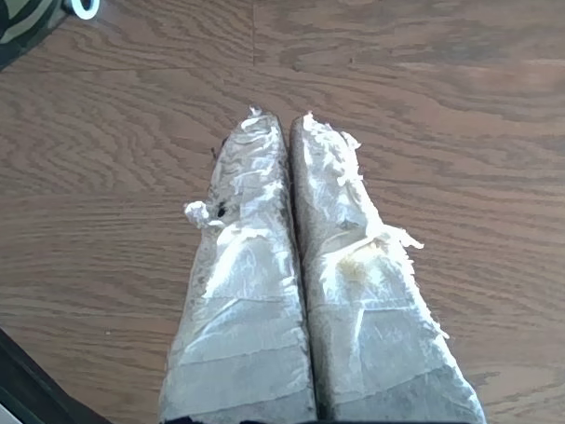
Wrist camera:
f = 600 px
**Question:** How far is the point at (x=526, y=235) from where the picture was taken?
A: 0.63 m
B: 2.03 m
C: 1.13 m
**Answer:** A

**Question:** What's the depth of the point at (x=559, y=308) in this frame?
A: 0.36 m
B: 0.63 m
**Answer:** B

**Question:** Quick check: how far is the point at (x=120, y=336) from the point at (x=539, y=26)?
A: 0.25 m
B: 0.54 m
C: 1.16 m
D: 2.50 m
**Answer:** B

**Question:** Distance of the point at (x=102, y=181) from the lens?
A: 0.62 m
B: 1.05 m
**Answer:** A

